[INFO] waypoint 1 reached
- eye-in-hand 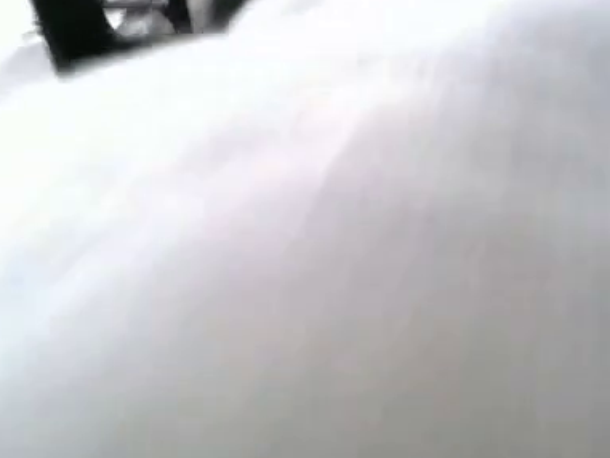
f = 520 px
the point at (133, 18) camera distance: 0.147 meters.
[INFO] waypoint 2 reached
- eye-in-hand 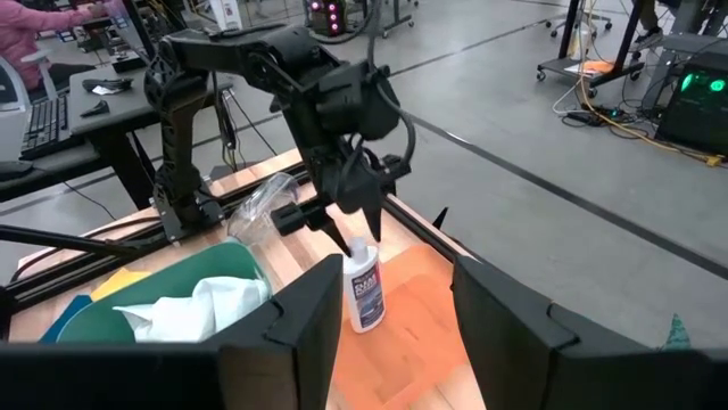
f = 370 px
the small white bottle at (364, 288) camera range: 0.523 meters.
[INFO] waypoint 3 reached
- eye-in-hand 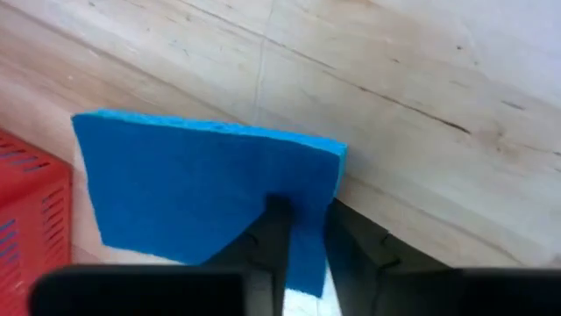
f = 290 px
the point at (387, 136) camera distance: 0.093 meters.
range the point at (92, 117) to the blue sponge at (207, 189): 0.050 meters.
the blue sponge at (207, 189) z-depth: 0.105 meters.
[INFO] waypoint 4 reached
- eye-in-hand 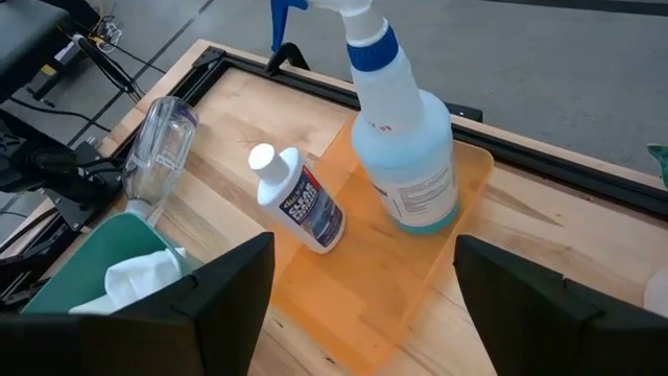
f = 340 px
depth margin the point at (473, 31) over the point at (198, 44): 0.939 meters.
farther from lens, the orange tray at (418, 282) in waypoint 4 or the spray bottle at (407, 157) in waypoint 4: The orange tray.
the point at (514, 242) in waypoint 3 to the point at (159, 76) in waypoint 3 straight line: 0.140 meters.
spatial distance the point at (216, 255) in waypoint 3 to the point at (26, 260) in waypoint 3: 0.125 meters.
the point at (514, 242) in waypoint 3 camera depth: 0.095 meters.
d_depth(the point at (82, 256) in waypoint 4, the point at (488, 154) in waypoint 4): 0.069 meters.
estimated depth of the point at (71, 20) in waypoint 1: 0.140 meters.
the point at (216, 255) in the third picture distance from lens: 0.063 meters.
